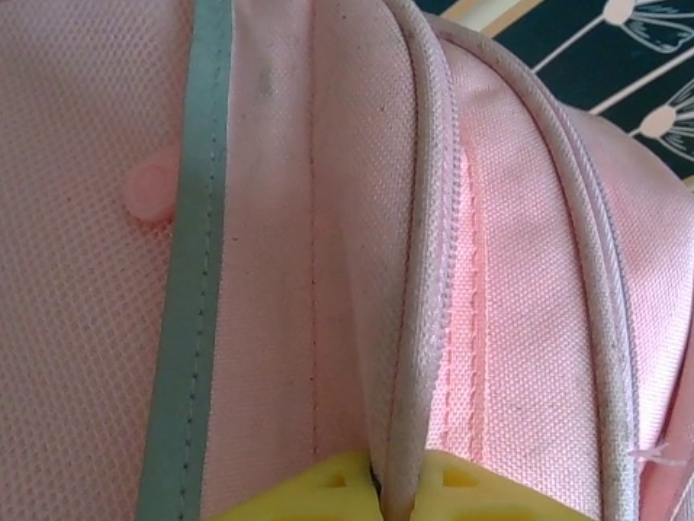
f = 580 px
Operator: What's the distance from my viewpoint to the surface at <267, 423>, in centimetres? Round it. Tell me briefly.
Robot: Roughly 11 centimeters.
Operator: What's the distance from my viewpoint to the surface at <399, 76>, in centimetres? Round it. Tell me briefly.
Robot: Roughly 11 centimeters.
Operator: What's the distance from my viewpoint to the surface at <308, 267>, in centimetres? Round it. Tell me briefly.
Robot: Roughly 11 centimeters.
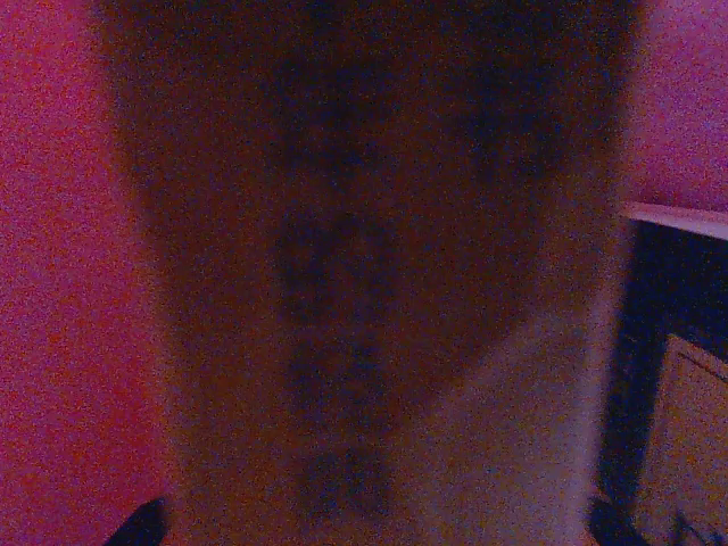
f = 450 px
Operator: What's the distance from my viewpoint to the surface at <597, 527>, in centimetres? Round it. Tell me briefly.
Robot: Roughly 5 centimeters.
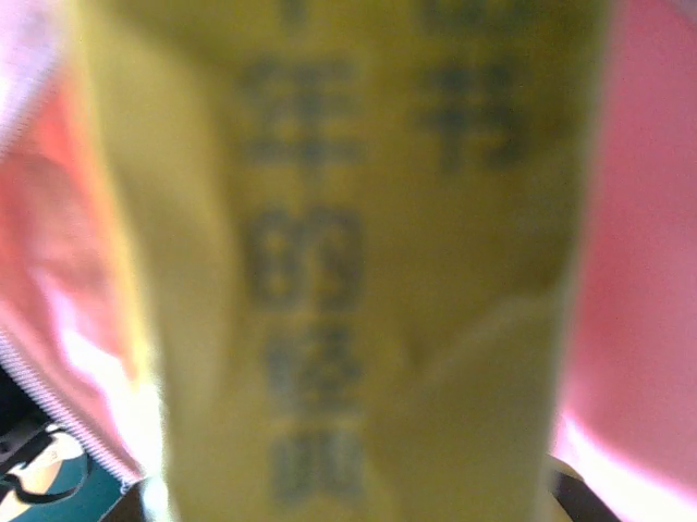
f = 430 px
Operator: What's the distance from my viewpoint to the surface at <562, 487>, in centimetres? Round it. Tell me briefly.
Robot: Roughly 6 centimeters.
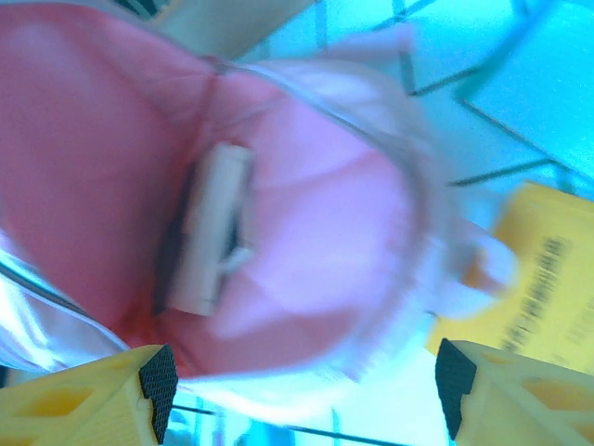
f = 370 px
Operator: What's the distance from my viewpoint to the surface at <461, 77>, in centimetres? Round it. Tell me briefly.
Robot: Roughly 32 centimeters.
